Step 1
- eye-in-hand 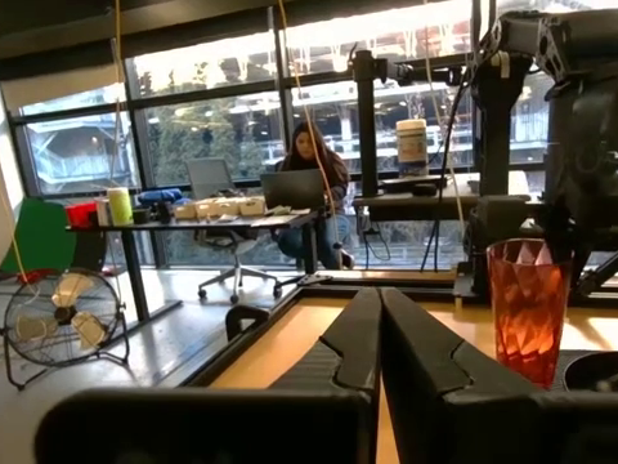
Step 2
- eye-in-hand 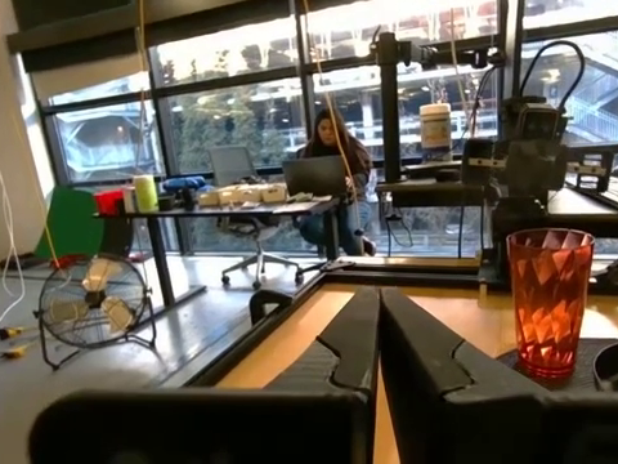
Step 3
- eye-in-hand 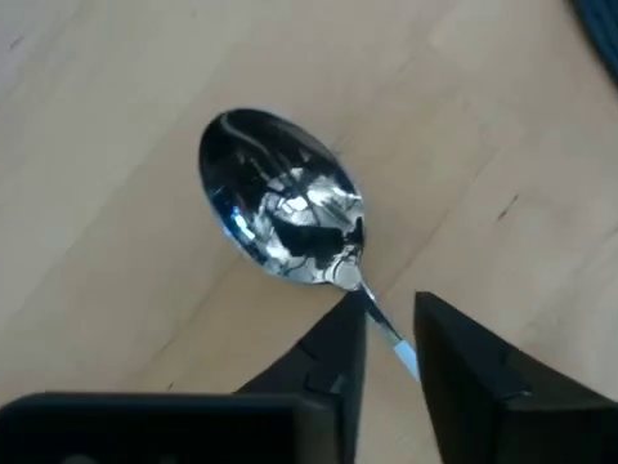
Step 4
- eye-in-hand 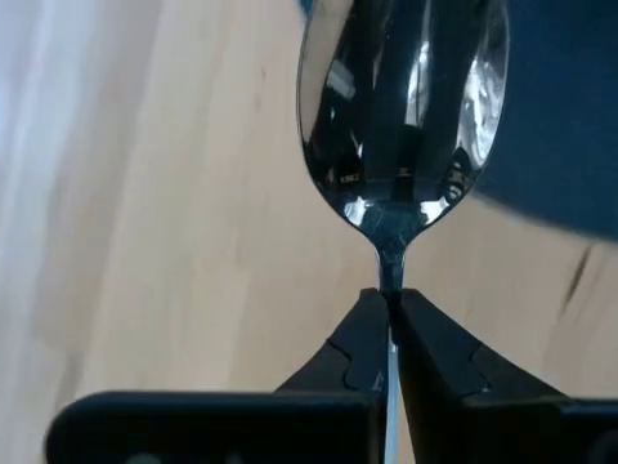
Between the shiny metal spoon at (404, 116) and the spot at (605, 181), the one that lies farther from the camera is the spot at (605, 181).
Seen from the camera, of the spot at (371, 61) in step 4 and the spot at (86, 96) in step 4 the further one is the spot at (86, 96) in step 4.
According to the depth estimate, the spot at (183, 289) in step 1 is 11 feet from the camera.
